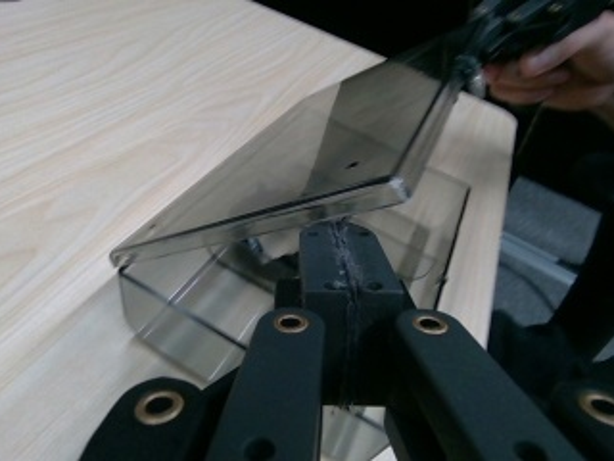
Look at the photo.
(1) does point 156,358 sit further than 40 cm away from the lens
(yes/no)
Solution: no
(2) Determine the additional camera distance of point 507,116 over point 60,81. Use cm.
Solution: approx. 17.5 cm
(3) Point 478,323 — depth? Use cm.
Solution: approx. 25.5 cm
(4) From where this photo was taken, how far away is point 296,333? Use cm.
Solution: approx. 7.1 cm
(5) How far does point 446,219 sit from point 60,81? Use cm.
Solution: approx. 31.6 cm
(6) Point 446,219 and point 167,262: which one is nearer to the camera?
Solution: point 167,262
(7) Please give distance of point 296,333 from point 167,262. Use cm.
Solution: approx. 17.1 cm
